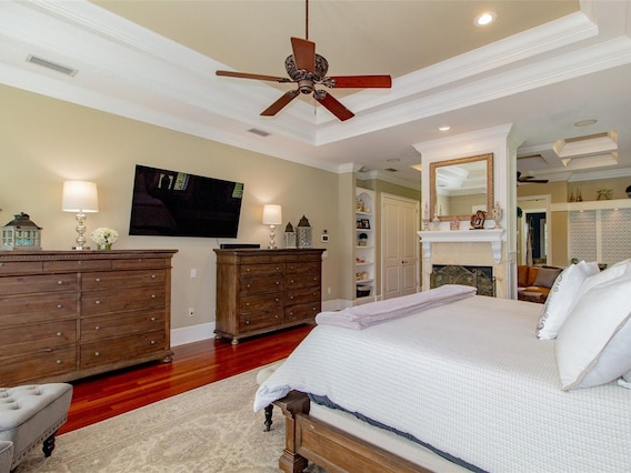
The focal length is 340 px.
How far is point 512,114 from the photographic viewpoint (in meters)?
3.90

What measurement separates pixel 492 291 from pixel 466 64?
2.77 metres

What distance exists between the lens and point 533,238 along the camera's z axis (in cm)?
753

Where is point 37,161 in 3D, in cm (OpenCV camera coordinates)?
(-259, -70, 326)

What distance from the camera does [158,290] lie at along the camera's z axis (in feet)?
11.6

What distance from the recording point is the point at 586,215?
6.90 meters

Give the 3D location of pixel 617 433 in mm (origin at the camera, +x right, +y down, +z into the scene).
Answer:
(943, 616, 1045)

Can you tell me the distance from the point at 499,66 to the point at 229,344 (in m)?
4.22

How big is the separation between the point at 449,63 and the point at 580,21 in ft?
3.58

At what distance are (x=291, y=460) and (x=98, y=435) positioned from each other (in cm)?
133

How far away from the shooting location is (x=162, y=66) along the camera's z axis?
345 centimetres

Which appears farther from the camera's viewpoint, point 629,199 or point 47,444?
point 629,199

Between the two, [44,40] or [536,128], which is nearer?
[44,40]

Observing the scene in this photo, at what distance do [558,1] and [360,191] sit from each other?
15.2 ft

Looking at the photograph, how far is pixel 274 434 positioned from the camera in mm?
2205

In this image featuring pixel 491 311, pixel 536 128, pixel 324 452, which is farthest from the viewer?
pixel 536 128

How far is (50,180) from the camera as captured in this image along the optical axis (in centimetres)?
335

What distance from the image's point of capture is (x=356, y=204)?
21.6 ft

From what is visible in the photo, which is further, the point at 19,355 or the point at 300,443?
the point at 19,355

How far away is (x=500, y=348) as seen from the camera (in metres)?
1.55

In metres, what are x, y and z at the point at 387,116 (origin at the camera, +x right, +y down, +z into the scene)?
(0.91, -1.53, 4.31)

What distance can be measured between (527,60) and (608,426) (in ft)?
10.5

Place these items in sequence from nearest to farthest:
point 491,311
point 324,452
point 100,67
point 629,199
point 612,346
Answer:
1. point 612,346
2. point 324,452
3. point 491,311
4. point 100,67
5. point 629,199
